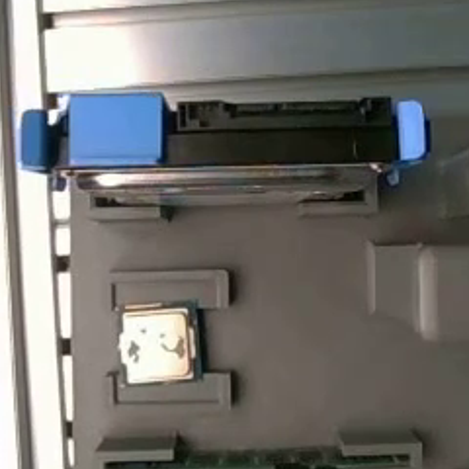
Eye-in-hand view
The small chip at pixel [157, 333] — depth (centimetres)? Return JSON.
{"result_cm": 35.4}

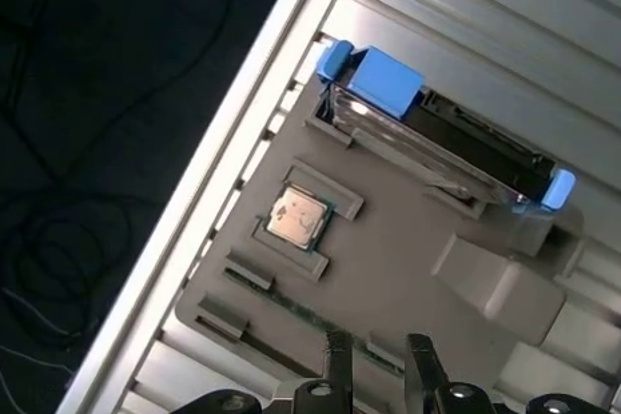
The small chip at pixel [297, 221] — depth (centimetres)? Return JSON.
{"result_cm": 35.5}

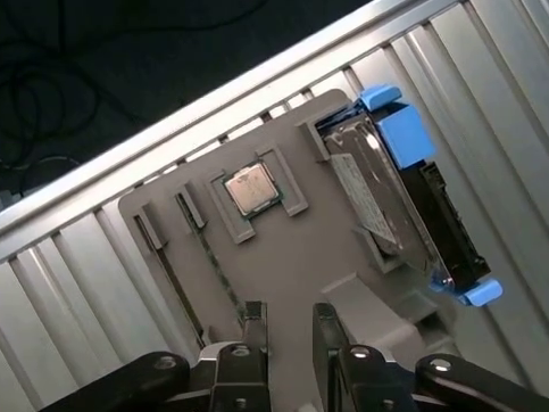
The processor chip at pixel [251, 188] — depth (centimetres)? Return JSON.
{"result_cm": 35.4}

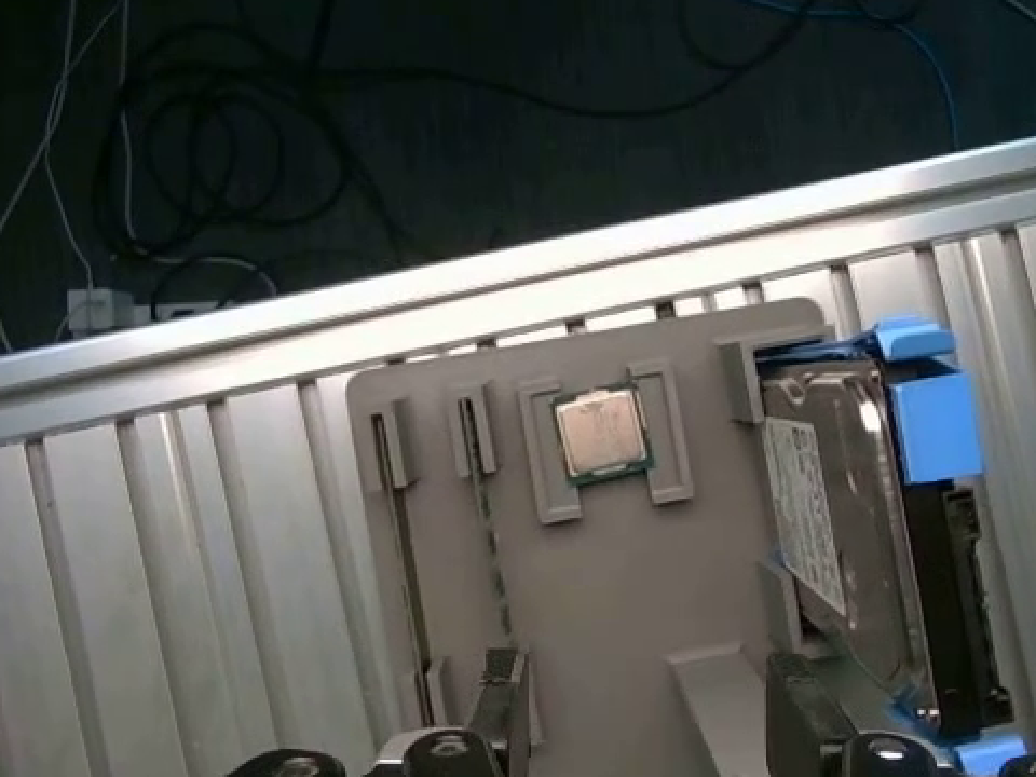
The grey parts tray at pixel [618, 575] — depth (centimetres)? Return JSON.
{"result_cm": 36.2}

